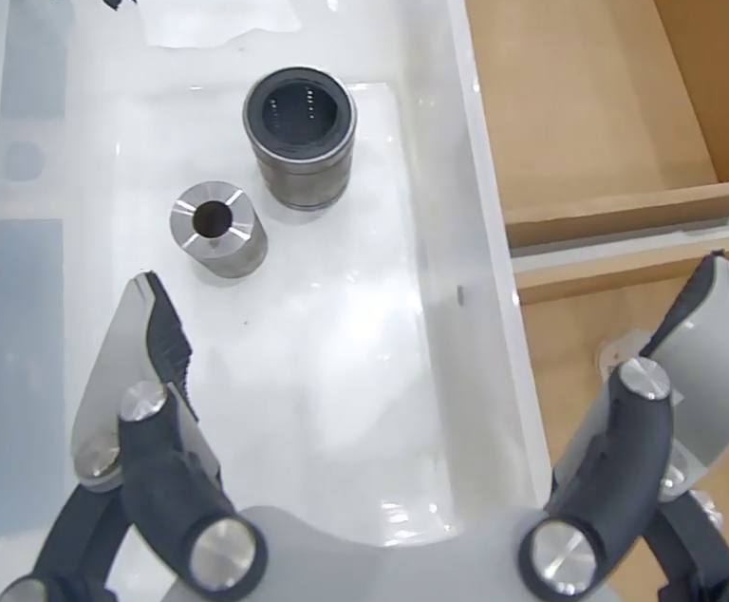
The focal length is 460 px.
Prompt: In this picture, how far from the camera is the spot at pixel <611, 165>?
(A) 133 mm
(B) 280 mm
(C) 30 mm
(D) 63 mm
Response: (B) 280 mm

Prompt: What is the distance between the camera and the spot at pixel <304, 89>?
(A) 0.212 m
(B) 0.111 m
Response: (A) 0.212 m

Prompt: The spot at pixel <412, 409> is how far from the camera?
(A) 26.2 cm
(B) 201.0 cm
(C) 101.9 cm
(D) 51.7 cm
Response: (A) 26.2 cm

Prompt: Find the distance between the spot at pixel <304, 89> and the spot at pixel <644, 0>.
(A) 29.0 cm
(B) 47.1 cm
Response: (A) 29.0 cm

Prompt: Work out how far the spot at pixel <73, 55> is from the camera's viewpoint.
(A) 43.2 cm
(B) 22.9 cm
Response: (B) 22.9 cm

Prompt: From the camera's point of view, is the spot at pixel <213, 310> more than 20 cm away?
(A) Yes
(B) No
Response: (A) Yes

